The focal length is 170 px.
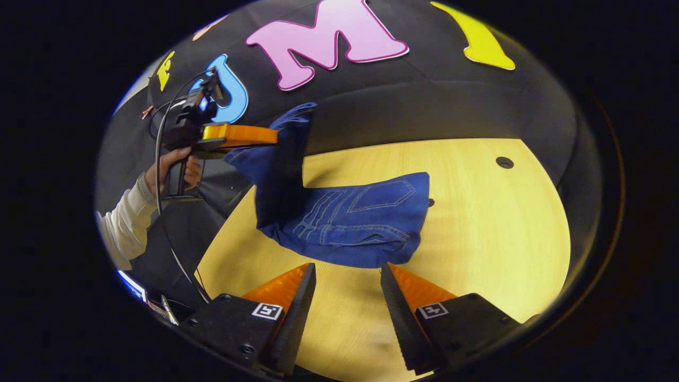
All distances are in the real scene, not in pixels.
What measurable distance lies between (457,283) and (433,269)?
5.5cm

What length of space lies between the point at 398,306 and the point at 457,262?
0.220m

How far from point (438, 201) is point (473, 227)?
10.2cm

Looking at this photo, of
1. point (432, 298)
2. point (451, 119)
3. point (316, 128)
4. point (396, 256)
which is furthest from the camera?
point (316, 128)

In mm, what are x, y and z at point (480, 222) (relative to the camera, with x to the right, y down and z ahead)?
(271, 60, 242)

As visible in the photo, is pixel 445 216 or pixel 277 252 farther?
pixel 277 252

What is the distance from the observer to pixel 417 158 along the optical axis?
1.442ft

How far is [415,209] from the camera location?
0.280 metres

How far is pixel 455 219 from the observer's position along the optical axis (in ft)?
0.902

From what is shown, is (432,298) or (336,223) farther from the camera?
(336,223)

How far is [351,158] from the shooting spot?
0.562 meters

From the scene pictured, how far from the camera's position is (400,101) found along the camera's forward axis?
37.0cm

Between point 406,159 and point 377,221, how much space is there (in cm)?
26.3

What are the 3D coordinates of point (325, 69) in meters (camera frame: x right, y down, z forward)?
(-0.038, -0.367, 0.324)

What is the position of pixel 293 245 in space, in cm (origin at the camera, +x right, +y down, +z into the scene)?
(-11.4, 13.7, 38.4)

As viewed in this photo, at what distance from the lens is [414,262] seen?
0.254 metres

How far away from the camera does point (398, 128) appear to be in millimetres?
460

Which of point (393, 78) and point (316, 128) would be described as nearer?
point (393, 78)

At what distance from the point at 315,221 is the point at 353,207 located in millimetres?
101

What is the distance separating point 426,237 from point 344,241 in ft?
0.513

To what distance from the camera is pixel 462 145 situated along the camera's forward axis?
39.4 cm

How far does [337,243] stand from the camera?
0.316 meters

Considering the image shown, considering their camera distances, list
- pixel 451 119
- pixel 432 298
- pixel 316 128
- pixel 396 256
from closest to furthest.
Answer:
pixel 432 298, pixel 396 256, pixel 451 119, pixel 316 128
